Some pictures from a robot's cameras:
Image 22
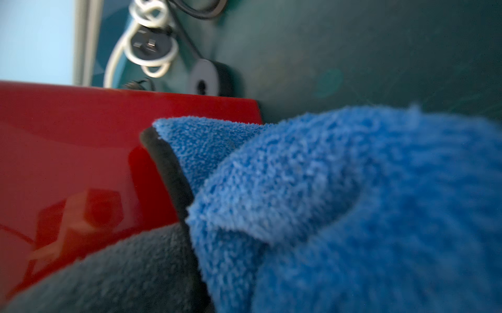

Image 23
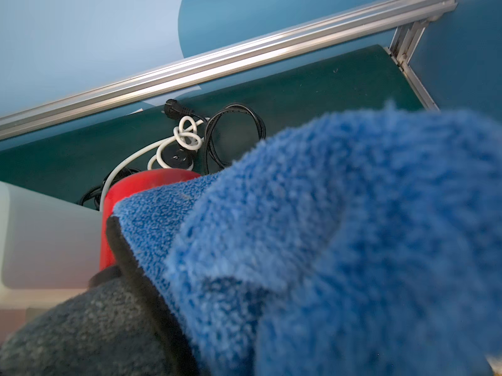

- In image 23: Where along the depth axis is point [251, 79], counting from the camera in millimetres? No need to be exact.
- 429 millimeters.
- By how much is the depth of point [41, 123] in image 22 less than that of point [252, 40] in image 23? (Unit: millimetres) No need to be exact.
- 301 millimeters.
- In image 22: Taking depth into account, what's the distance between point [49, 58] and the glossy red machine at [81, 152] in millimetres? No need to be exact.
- 556 millimeters.
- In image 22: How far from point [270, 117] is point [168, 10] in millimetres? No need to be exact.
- 191 millimeters.
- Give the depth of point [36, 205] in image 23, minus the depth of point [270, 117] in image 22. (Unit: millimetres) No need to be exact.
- 49 millimeters.
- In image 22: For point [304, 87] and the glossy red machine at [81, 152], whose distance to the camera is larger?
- Point [304, 87].
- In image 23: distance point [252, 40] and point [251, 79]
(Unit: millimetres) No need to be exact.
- 67 millimeters.
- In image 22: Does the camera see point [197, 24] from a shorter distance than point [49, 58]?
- Yep.
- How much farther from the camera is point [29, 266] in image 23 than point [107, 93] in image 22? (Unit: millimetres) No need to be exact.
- 75 millimeters.
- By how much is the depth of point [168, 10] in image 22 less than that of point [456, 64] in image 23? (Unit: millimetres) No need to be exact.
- 108 millimeters.
